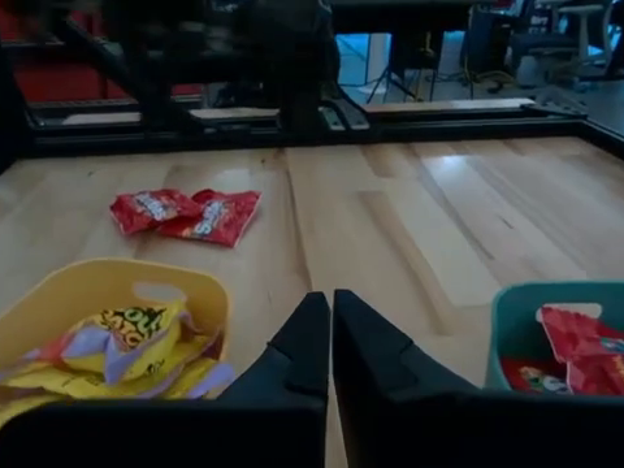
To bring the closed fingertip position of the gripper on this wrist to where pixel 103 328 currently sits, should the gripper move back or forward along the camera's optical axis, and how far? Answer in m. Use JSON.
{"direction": "forward", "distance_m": 0.064}

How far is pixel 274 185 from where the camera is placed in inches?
17.47

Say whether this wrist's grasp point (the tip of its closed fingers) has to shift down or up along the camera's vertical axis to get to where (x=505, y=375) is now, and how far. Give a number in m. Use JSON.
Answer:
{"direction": "down", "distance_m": 0.050}

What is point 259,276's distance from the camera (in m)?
0.31

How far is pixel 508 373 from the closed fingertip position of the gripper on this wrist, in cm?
14.9

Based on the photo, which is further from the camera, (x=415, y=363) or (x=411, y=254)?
(x=411, y=254)

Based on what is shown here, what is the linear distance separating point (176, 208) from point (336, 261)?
0.15 meters

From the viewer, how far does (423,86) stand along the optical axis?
3682 millimetres

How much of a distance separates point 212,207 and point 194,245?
5.0 cm

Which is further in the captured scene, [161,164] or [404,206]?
[161,164]

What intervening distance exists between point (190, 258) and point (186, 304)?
0.12 m

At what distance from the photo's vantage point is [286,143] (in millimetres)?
534

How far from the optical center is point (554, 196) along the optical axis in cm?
43.2

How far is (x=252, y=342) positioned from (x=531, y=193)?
1.087 ft

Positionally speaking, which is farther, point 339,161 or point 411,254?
point 339,161

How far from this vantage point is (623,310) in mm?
224

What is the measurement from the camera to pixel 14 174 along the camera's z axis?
461 millimetres

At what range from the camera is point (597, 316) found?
0.735 ft

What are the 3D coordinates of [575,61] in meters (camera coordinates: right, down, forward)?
(1.931, -1.270, 3.253)

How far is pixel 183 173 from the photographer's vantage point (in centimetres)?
46.6

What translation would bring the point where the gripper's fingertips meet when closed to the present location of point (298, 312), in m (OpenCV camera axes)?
(-0.005, -0.002, -0.018)

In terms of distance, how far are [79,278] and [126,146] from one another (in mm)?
333

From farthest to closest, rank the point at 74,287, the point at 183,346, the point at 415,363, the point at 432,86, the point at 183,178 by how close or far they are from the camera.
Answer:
the point at 432,86 > the point at 183,178 > the point at 74,287 > the point at 183,346 > the point at 415,363

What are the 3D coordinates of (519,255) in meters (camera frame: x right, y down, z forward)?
(0.163, 0.017, 0.345)

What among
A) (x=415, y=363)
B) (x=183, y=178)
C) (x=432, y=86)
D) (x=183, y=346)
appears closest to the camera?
(x=415, y=363)

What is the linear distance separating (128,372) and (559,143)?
1.903 ft

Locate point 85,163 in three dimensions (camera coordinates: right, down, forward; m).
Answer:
(-0.275, -0.086, 0.488)
